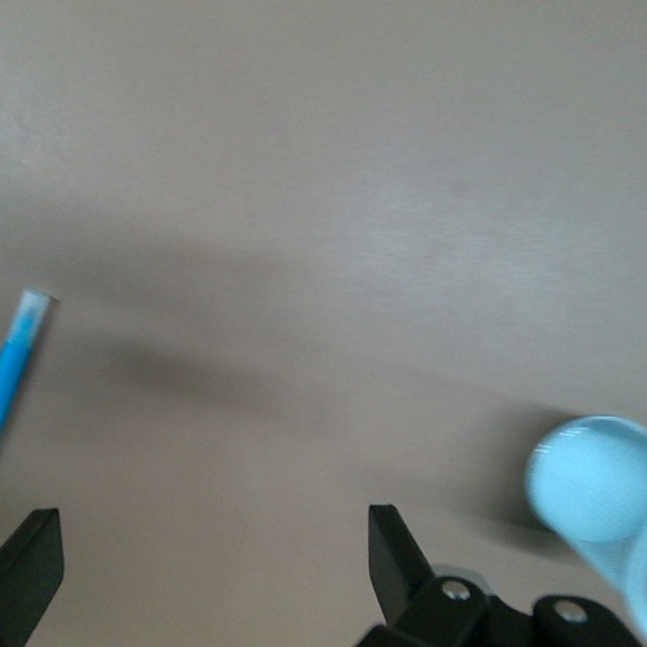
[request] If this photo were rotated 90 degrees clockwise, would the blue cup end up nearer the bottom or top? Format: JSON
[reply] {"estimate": "bottom"}
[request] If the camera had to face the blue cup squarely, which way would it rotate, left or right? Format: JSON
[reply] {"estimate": "right"}
